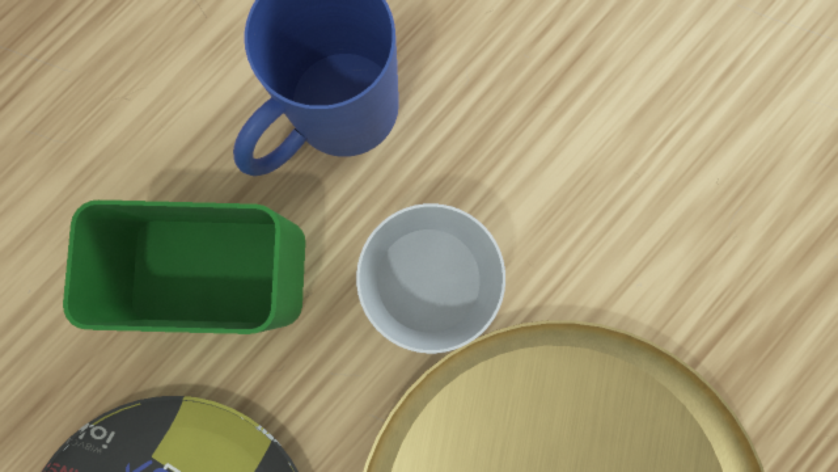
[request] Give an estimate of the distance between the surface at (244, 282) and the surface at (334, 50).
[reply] 15.8 cm
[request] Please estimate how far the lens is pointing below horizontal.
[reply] 84 deg
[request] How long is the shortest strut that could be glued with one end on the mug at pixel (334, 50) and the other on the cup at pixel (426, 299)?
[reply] 5.2 cm
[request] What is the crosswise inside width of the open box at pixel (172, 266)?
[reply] 6.1 cm
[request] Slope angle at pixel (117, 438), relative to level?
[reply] 22 deg
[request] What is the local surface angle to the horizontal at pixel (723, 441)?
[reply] 30 deg
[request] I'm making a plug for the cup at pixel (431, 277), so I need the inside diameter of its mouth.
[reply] 7.5 cm
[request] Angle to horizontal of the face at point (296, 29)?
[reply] 89 deg
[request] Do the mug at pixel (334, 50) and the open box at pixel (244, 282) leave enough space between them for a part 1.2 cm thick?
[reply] yes
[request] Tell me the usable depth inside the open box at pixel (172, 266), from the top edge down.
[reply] 6.4 cm
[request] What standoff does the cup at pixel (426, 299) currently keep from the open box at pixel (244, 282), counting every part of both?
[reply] 4.0 cm
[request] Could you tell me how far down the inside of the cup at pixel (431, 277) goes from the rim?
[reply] 5.3 cm
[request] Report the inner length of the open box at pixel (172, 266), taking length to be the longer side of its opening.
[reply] 10.3 cm
